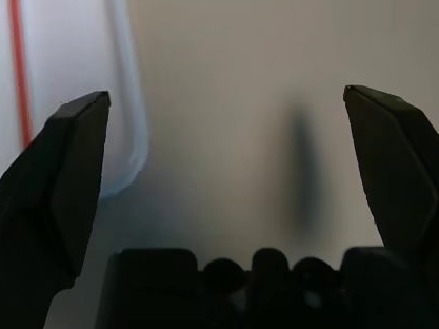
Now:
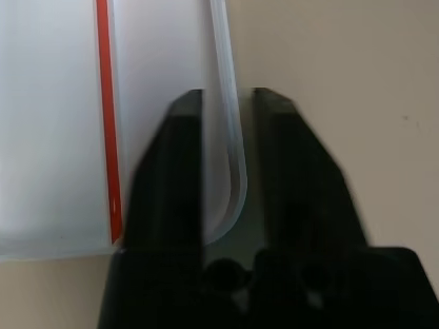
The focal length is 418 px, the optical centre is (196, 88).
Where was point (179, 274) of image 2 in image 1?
on the gripper
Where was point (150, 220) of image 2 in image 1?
on the gripper
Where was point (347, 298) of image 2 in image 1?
on the gripper
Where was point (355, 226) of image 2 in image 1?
on the gripper
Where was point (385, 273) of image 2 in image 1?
on the gripper
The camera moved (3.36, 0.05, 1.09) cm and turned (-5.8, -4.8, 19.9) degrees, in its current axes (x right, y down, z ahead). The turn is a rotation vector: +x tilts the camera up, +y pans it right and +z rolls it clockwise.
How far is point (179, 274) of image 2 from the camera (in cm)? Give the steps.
Same point in image 1: it moves with the camera, so can't triangulate
Depth by eye ≈ 6.2 cm
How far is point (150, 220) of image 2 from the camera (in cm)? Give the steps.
Same point in image 1: it moves with the camera, so can't triangulate
Depth by eye ≈ 7.4 cm
